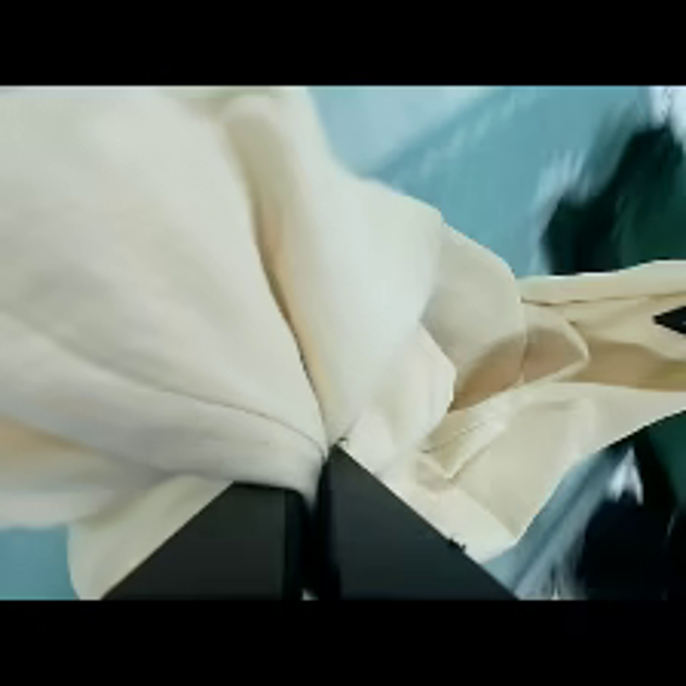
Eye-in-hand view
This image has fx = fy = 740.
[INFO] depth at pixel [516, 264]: 58.6 centimetres
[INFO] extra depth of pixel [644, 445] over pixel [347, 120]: 24.2 centimetres
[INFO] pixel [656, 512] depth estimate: 70.4 centimetres
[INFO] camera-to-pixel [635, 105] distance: 69.5 centimetres
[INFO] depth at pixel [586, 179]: 64.1 centimetres
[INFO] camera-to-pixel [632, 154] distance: 69.1 centimetres
